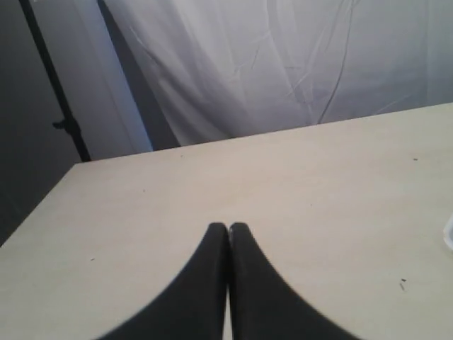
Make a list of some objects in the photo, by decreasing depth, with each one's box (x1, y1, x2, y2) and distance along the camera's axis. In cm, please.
- black metal pole: [19, 0, 91, 162]; 82.4 cm
- white plastic sheet: [106, 0, 453, 144]; 80.0 cm
- white plate: [444, 215, 453, 250]; 37.7 cm

